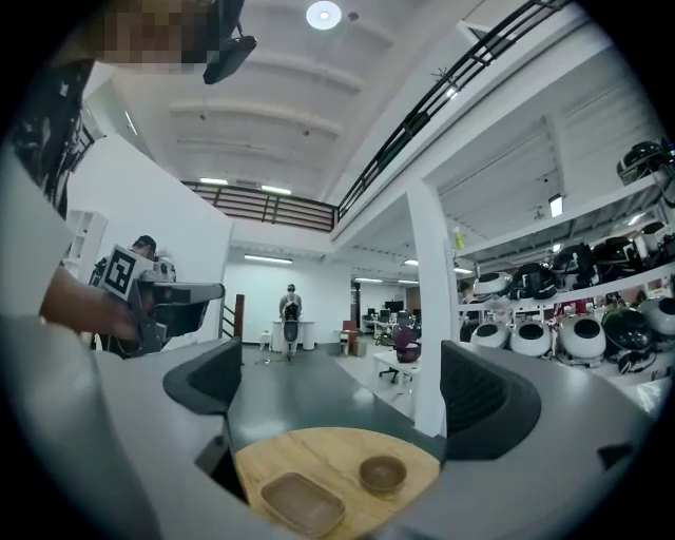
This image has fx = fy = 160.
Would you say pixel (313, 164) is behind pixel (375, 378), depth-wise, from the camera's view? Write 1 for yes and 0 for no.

1

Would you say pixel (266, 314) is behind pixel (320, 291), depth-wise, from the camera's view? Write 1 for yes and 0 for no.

0

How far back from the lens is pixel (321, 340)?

Estimated at 4.69 m.

